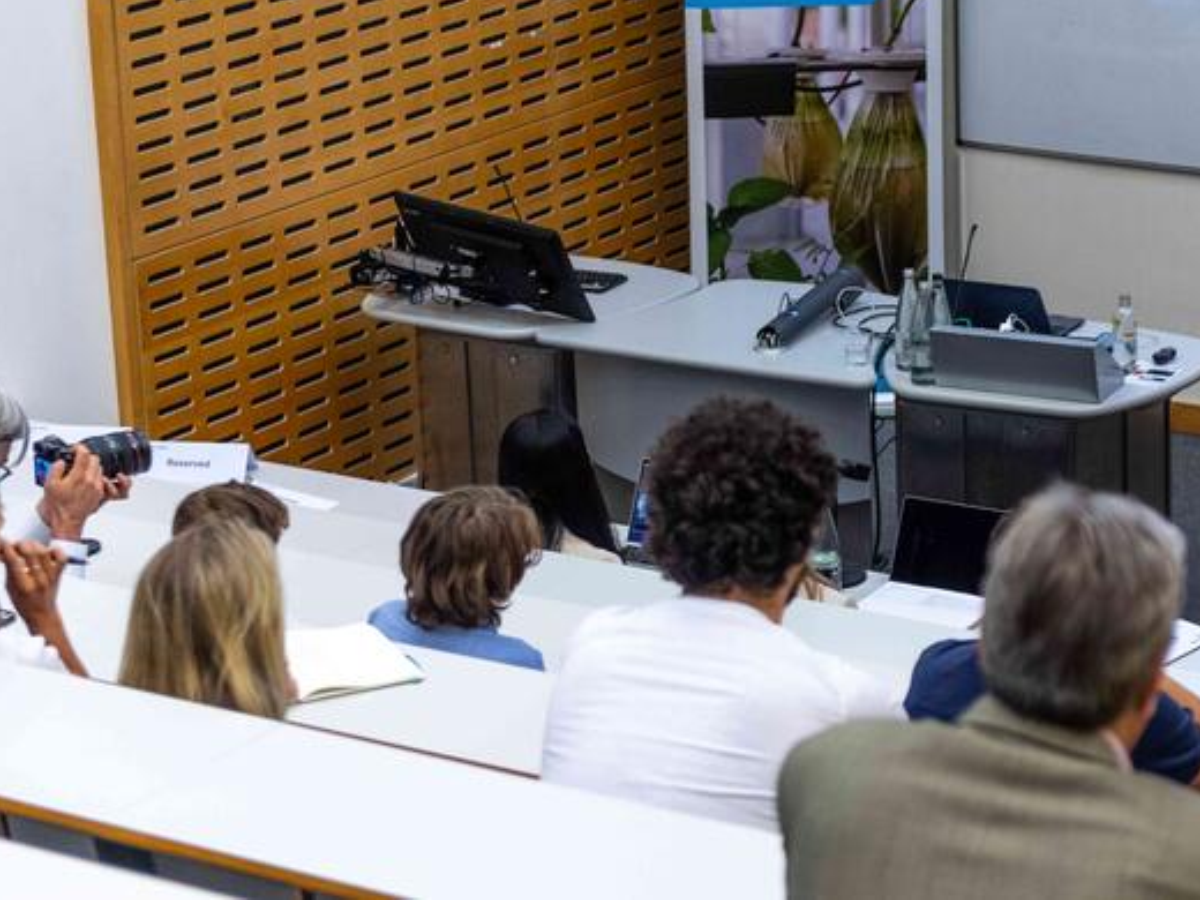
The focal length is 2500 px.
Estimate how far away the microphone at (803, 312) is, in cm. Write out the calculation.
Edges: (757, 347), (859, 269)
Real span across the view ≈ 34.6 cm
Span in pixels = √((859 - 757)² + (347 - 269)²) = 128 px
Distance = focal length · real span / span in pixels = 2500 · 34.6 / 128 = 675.8 cm
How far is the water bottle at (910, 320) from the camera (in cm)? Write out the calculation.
Edges: (910, 268), (909, 373)
Real span across the view ≈ 26.4 cm
Span in pixels = √((910 - 909)² + (373 - 268)²) = 105 px
Distance = focal length · real span / span in pixels = 2500 · 26.4 / 105 = 628.6 cm
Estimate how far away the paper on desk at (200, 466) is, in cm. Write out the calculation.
Edges: (152, 463), (256, 465)
Real span across the view ≈ 24.4 cm
Span in pixels = √((256 - 152)² + (465 - 463)²) = 104 px
Distance = focal length · real span / span in pixels = 2500 · 24.4 / 104 = 586.5 cm
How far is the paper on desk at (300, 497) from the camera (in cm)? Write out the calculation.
Edges: (250, 483), (339, 504)
Real span across the view ≈ 21.5 cm
Span in pixels = √((339 - 250)² + (504 - 483)²) = 91 px
Distance = focal length · real span / span in pixels = 2500 · 21.5 / 91 = 590.7 cm
